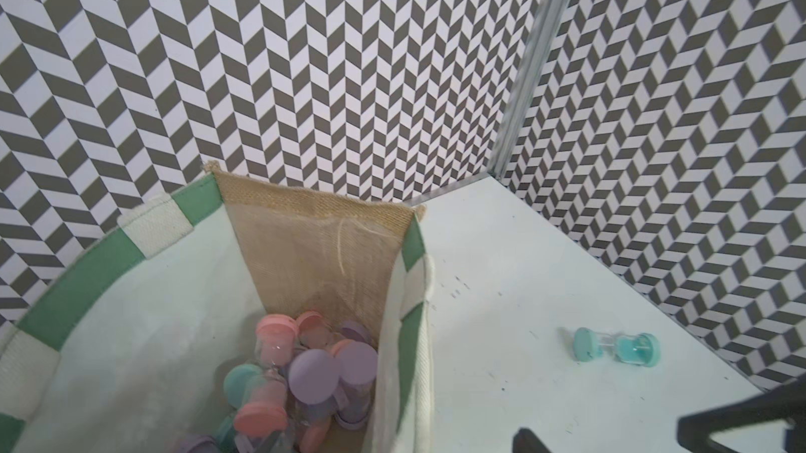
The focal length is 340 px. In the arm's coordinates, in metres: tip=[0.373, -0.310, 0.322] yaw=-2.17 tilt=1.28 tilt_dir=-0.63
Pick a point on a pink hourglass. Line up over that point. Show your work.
Pink hourglass: at (271, 374)
Spot straight below the gripper: below the picture
Gap right in the picture ≈ -0.078 m
Gap up in the picture ≈ 0.120 m
Picture right, in the arm's axes = (cos(yaw), sin(yaw)) = (cos(-2.17), sin(-2.17)) = (-0.564, -0.826)
Picture up, in the arm's axes = (-sin(yaw), cos(yaw)) = (0.826, -0.564)
Move = gap right × picture right + gap up × picture up = -0.078 × (-0.564, -0.826) + 0.120 × (0.826, -0.564) = (0.143, -0.003) m
New position = tip + move = (0.373, -0.310) + (0.143, -0.003) = (0.516, -0.313) m
Distance to move = √(0.143² + (-0.003)²) = 0.143 m
Lined up already (within 0.02 m)? 0.143 ≥ 0.02, so no
